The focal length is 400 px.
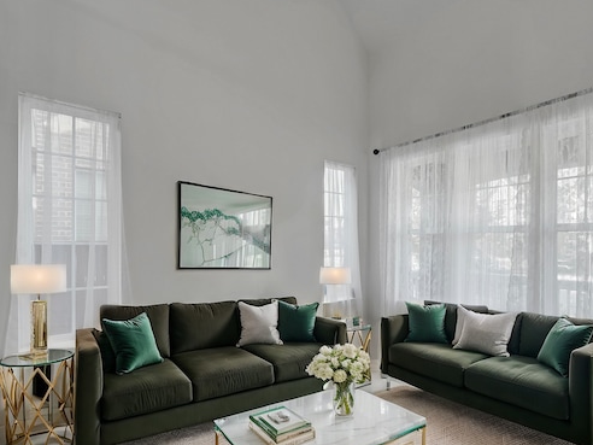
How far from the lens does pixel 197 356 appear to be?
10.7 ft

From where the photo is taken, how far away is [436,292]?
14.3 ft

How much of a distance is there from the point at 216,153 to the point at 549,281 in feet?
11.0

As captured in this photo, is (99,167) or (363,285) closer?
(99,167)

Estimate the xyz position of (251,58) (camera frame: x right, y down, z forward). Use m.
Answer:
(-0.47, -1.76, 4.45)

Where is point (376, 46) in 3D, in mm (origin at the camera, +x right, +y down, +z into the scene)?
(1075, -2314, 5324)

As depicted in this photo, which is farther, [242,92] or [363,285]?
[363,285]

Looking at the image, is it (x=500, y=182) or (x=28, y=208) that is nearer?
(x=28, y=208)

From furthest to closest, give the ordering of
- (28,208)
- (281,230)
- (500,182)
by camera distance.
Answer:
(281,230) > (500,182) > (28,208)

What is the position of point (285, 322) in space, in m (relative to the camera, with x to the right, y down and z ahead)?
(-0.10, 0.96, 3.78)

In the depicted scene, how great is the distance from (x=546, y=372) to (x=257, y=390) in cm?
213

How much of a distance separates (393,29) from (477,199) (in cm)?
250

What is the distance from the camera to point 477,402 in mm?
2868

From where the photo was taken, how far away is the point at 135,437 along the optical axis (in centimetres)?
260

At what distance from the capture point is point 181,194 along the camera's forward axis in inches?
154

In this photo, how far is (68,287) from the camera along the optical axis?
3288 mm

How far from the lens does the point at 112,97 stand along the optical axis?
11.8 feet

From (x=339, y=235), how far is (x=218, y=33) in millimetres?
2625

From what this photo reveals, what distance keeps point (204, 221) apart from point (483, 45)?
3372 mm

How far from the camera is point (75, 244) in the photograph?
3.33 meters

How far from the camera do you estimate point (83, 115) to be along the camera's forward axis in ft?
11.4

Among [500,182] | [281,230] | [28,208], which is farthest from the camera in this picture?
[281,230]

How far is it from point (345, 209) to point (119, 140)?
2.73 meters
